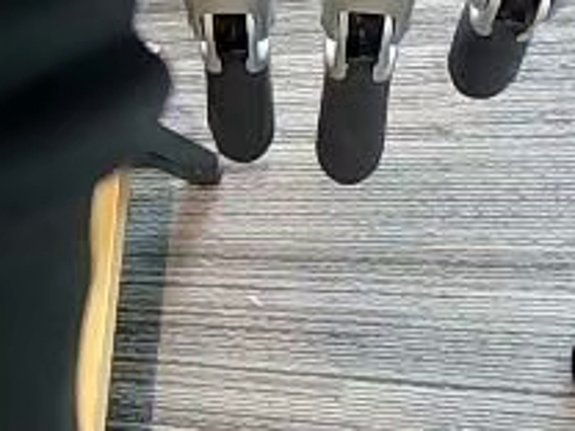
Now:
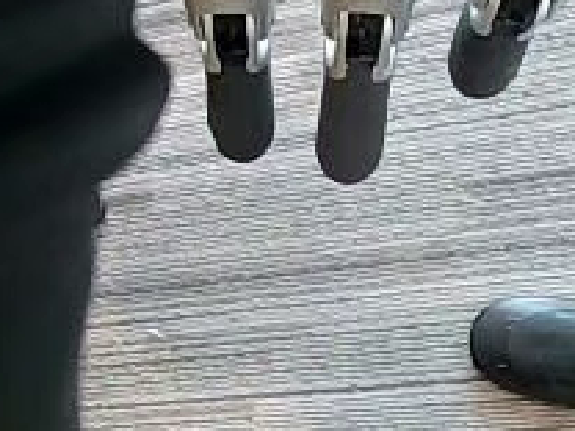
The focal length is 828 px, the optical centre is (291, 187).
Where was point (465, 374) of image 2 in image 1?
[563, 388]
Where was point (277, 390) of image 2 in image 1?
[367, 375]
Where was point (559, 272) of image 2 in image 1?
out of view
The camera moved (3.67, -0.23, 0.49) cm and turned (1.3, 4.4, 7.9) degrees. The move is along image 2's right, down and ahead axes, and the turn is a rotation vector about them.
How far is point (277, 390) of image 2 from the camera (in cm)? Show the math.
Match in image 1: (367, 375)
Lens distortion: small
Corrected for the turn = (367, 375) rotated by (-1.3, -4.4, -7.9) degrees = (330, 386)
Shift in x = 330 - 277 = 53 px
Pixels from centre = 330 - 291 = 39 px
Depth = (focal length × move right - pixels from centre × move ahead) / shift = (828 × 3.67 - 39 × 0.49) / 53 = (3038.76 - 19.11) / 53 = 3019.65 / 53 = 57.0 cm
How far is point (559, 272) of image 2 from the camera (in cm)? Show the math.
Match in image 1: out of view, so can't triangulate
Estimated depth ≈ 52.4 cm
